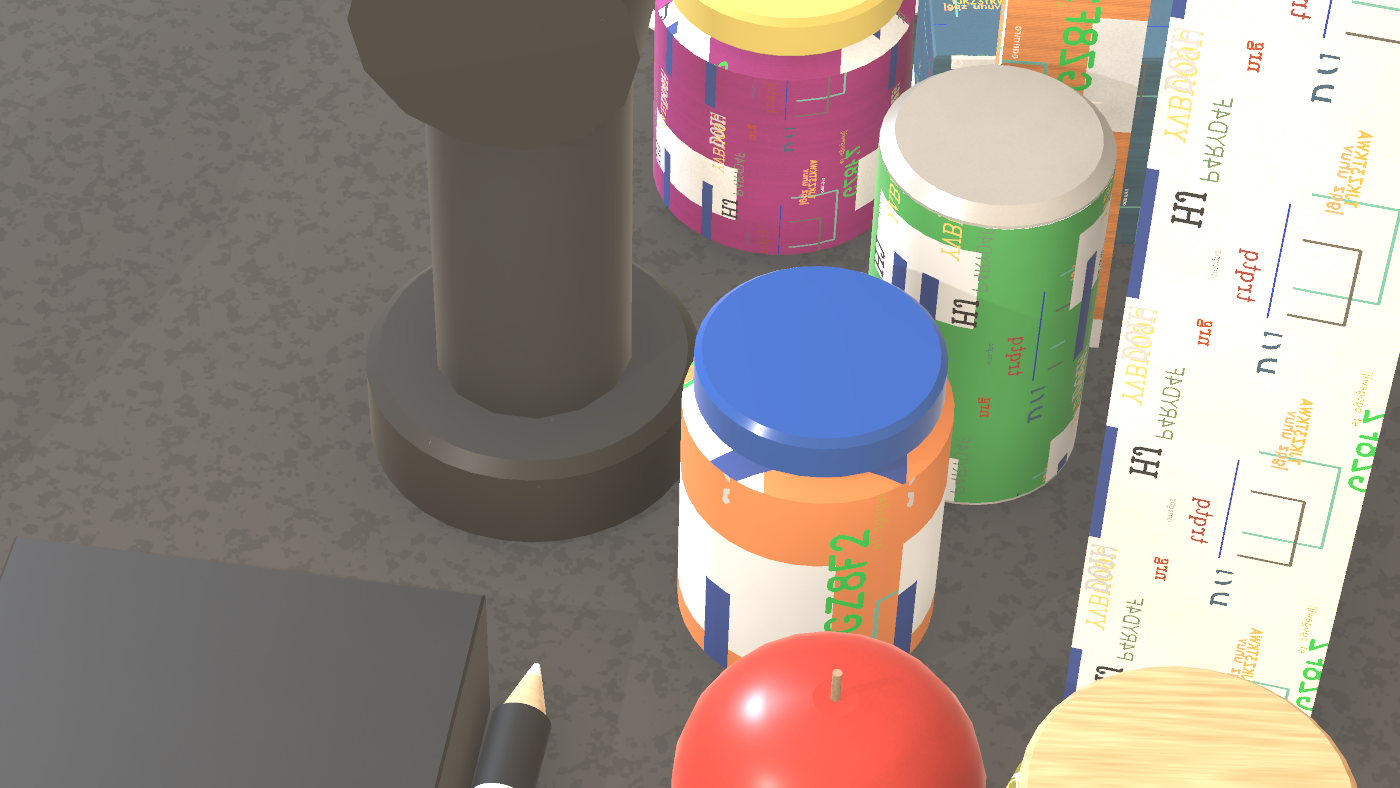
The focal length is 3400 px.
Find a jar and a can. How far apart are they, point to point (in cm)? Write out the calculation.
Jar: pixel (812, 463), depth ≈ 88.8 cm
Can: pixel (999, 258), depth ≈ 93.1 cm
Difference across the image ≈ 7.6 cm
Depth difference = 93.1 − 88.8 = 4.3 cm
Total distance = √(difference across the image² + depth difference²) = √(7.6² + 4.3²) = 8.7 cm
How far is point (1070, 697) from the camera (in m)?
0.826
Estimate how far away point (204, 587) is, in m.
0.917
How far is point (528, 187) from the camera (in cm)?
91.7
